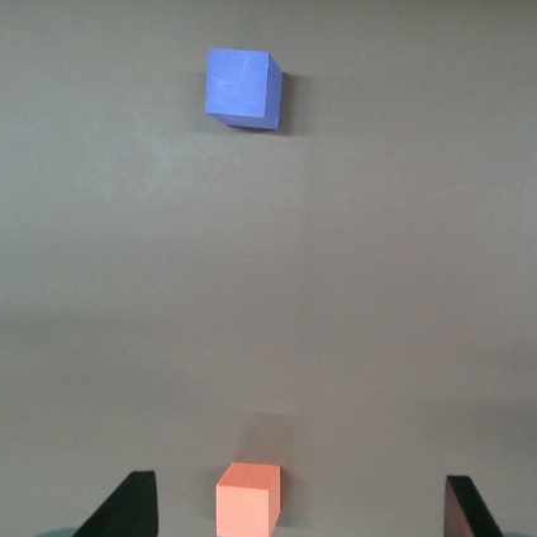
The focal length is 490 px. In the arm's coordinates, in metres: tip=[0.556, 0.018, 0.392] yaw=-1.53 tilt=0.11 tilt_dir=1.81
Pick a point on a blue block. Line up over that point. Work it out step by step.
Blue block: at (242, 89)
Going straight down, the gripper lands at: (361, 310)
Offset right in the image: about -0.110 m
Offset up in the image: about 0.224 m
Image right, in the arm's axes = (cos(yaw), sin(yaw)) = (cos(-1.53), sin(-1.53)) = (0.041, -0.999)
Image up, in the arm's axes = (-sin(yaw), cos(yaw)) = (0.999, 0.041)
Move = offset right * image right + offset up * image up = -0.110 * (0.041, -0.999) + 0.224 * (0.999, 0.041) = (0.219, 0.119) m
Goal = tip + move = (0.556, 0.018) + (0.219, 0.119) = (0.775, 0.137) m
Length of the move = sqrt(0.219^2 + 0.119^2) = 0.249 m
Lined up to begin with (within 0.02 m)? 0.249 >= 0.02, so no
